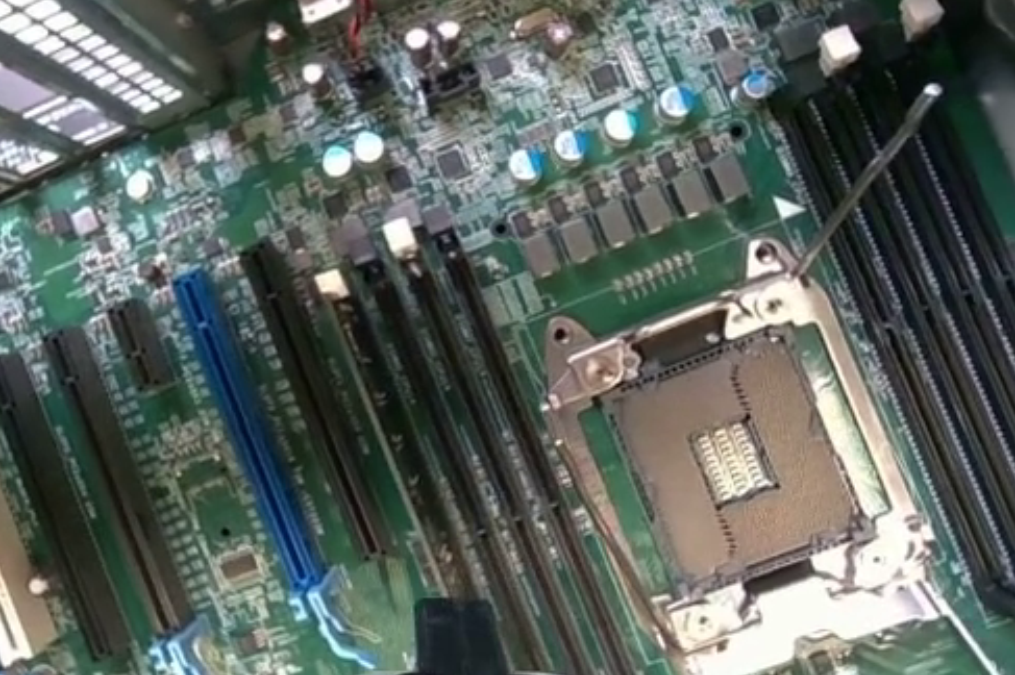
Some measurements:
Would you mind estimating how wide the empty CPU socket at [745, 471] is? Tell me briefly.
Answer: 4.9 cm wide.
How far from the camera would you say the empty CPU socket at [745, 471] is? Tell me briefly.
Answer: Depth: 21.6 cm.
